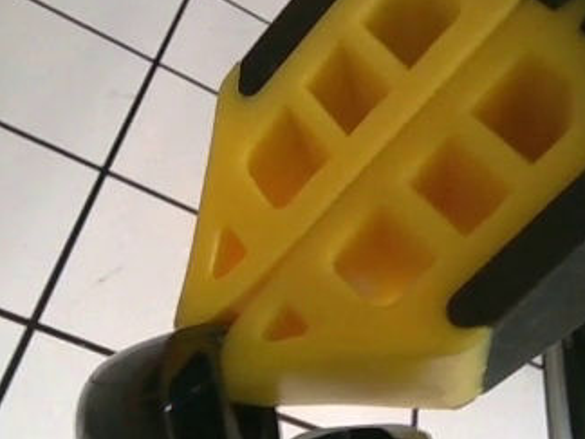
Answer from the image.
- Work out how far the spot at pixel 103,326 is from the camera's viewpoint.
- 13.0 inches.
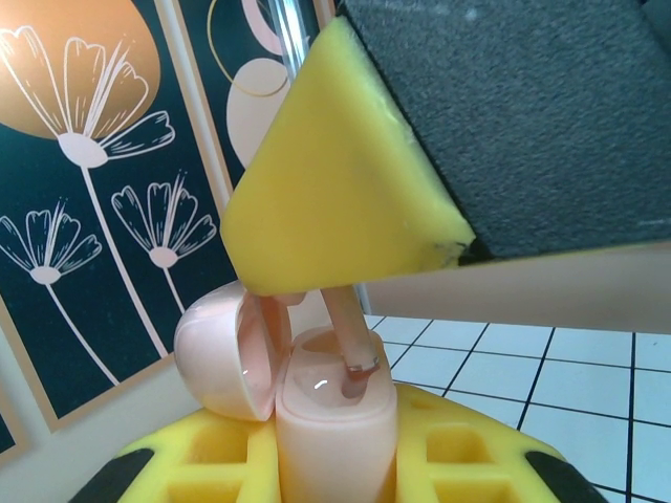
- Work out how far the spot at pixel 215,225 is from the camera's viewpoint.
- 26.4 inches.
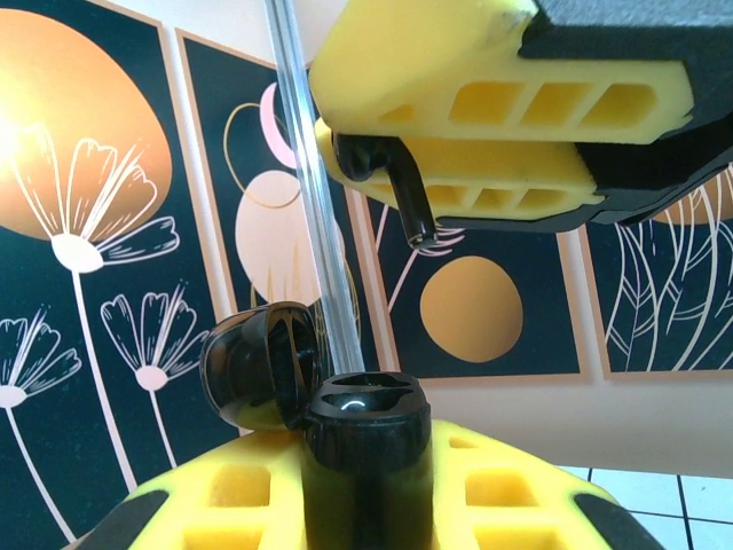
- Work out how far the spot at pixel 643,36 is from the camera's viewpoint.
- 2.4 inches.
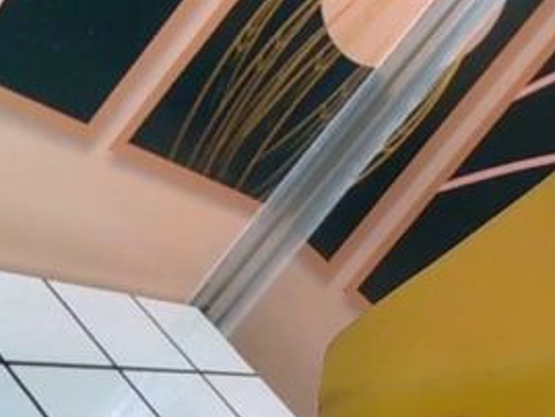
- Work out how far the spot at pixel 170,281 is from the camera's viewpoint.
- 32.0 inches.
